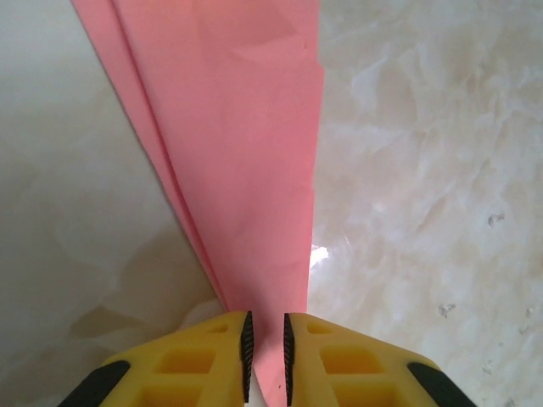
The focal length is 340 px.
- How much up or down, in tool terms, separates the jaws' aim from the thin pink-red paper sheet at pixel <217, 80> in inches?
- up by 2.5 inches
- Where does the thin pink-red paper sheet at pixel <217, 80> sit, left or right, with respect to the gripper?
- left
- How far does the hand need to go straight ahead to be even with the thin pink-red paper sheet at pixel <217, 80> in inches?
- about 1.1 inches
